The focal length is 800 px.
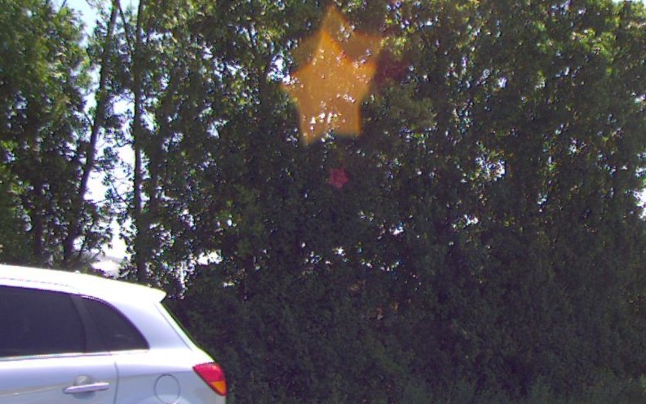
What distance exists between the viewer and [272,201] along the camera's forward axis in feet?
35.1

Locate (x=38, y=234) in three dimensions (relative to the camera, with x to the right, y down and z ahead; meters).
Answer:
(-3.46, 0.38, 9.68)

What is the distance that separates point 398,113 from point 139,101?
321 cm

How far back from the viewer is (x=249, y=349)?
4666 millimetres

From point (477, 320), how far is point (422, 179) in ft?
7.87

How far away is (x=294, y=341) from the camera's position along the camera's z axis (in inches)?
413

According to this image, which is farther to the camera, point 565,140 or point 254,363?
point 565,140

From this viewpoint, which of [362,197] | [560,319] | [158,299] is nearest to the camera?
[158,299]

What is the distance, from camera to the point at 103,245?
36.1ft

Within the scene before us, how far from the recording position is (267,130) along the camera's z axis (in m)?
10.4

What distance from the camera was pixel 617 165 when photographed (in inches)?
582

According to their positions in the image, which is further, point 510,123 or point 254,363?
point 510,123

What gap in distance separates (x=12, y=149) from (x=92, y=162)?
909 mm

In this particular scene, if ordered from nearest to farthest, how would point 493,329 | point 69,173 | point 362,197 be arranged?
point 69,173 → point 362,197 → point 493,329

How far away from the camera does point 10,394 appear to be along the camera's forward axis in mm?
3732

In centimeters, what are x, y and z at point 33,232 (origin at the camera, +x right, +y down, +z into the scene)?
(-357, 36, 981)

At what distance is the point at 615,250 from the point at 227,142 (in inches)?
311

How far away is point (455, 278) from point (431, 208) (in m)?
1.17

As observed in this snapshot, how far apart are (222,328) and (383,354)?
22.7 ft

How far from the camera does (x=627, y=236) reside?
1541 cm

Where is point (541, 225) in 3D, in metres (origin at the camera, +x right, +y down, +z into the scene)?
(3.76, 0.42, 14.00)

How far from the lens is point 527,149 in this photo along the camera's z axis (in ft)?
47.8

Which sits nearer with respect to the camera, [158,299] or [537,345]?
[158,299]
